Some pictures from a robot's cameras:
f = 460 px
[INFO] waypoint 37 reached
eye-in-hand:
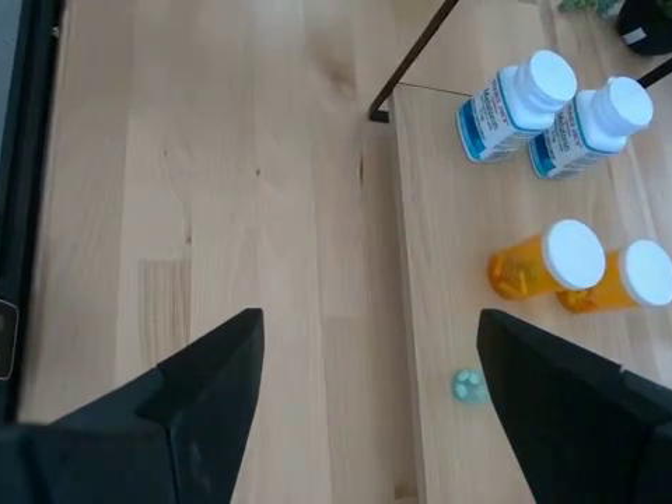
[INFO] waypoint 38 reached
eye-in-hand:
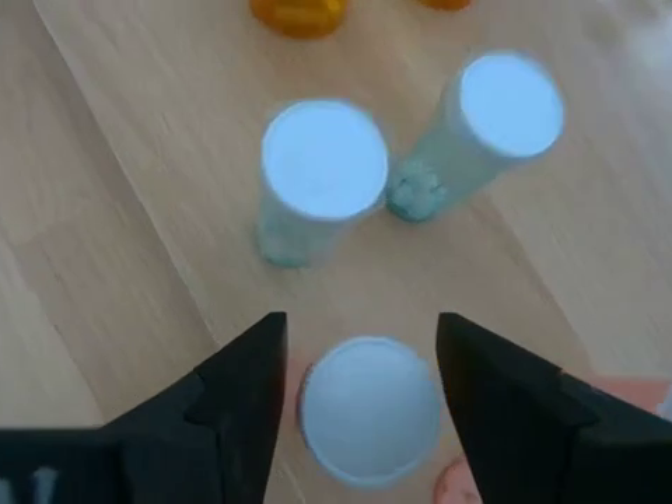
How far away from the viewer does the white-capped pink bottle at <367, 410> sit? 8.0 cm
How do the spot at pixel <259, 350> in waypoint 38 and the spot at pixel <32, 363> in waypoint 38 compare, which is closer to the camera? The spot at pixel <259, 350> in waypoint 38
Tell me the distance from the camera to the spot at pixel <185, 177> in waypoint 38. 14.6 cm
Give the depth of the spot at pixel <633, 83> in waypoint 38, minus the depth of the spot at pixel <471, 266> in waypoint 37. -8.0 cm
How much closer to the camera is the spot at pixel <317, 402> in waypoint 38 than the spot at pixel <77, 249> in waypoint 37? 21.9 cm
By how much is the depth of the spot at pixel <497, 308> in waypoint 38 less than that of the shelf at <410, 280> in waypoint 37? 16.1 cm
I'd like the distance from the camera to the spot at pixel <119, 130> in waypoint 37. 32.9 cm
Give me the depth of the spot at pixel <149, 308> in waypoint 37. 30.3 cm
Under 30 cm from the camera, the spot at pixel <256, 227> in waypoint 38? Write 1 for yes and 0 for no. 1
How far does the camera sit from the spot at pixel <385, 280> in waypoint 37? 36.6 cm
